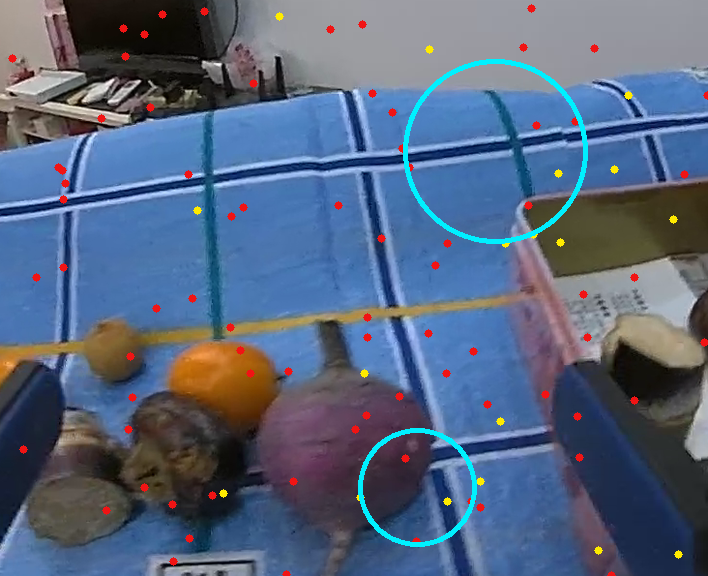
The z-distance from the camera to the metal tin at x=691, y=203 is 0.24m.
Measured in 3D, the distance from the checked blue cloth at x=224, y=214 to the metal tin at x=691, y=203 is 0.22m.
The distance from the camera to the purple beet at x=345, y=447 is 0.16m.
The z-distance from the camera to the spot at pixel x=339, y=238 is 0.28m.
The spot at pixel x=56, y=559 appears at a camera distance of 0.17m.
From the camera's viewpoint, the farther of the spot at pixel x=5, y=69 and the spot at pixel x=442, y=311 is the spot at pixel x=5, y=69.
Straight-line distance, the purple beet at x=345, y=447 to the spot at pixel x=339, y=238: 0.14m.
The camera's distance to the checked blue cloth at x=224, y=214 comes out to 0.28m.
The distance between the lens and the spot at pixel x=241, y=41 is 1.65m.
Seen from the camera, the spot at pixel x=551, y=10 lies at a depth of 1.13m.
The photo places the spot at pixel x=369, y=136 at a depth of 0.29m.
